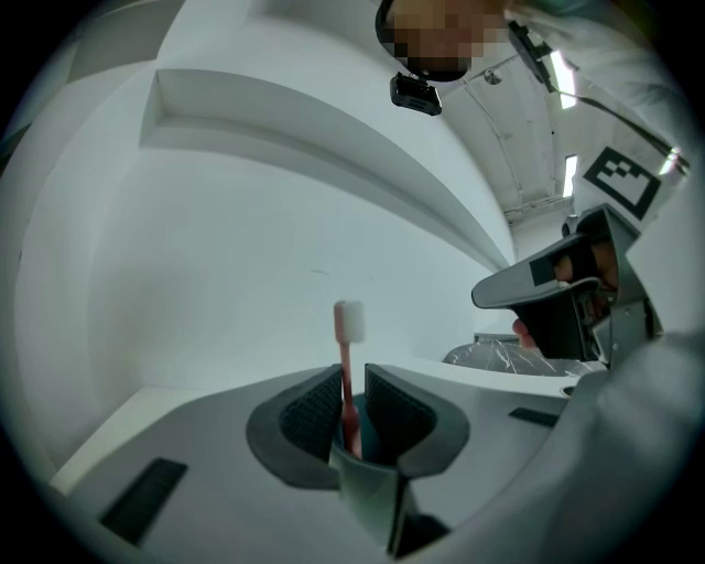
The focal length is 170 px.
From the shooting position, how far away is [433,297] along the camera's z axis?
2.401 ft

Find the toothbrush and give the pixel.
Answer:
(340, 323)

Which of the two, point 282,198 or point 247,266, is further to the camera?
point 282,198

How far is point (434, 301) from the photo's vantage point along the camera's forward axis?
2.412 ft

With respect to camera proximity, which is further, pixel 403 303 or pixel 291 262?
pixel 403 303

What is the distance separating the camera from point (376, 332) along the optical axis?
0.517m

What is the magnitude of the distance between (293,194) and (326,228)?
0.439 feet

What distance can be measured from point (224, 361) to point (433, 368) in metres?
0.567

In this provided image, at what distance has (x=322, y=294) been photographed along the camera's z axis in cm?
43.1

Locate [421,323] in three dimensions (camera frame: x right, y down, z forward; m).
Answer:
(0.288, 0.166, 0.657)

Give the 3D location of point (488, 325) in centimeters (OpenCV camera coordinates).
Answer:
(127.0, 39.1, 127.7)

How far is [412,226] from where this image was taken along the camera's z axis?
704 millimetres

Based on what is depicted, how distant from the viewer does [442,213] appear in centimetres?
85.0

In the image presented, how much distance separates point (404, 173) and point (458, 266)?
0.682m

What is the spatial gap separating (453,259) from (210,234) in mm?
1113

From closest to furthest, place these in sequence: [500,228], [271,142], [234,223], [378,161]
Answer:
[234,223], [271,142], [378,161], [500,228]

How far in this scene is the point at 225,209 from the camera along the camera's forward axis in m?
0.314

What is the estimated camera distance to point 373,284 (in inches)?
21.01
